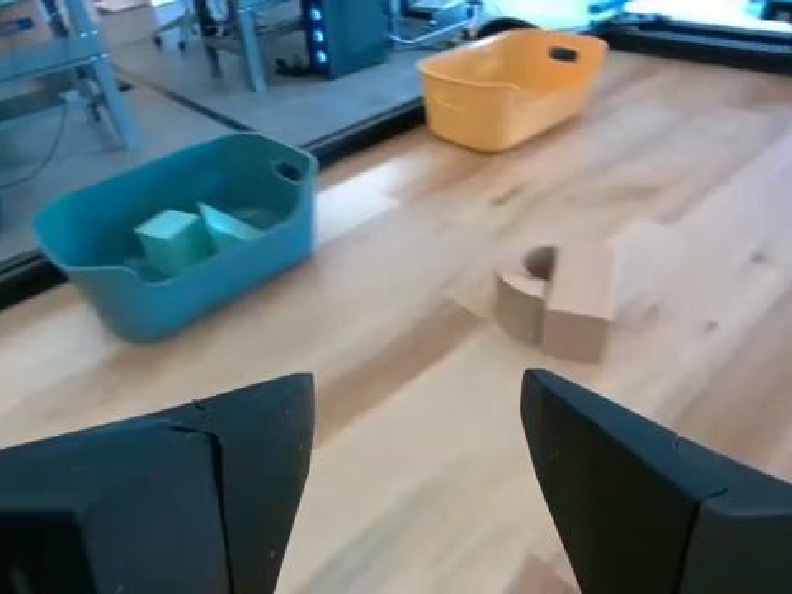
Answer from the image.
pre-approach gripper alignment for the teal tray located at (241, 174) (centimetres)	left by 10.1 and up by 1.1
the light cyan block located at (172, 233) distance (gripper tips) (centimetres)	26.6
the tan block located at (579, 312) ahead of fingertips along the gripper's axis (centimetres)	13.4
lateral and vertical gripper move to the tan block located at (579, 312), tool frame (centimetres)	right by 8.8 and down by 3.3
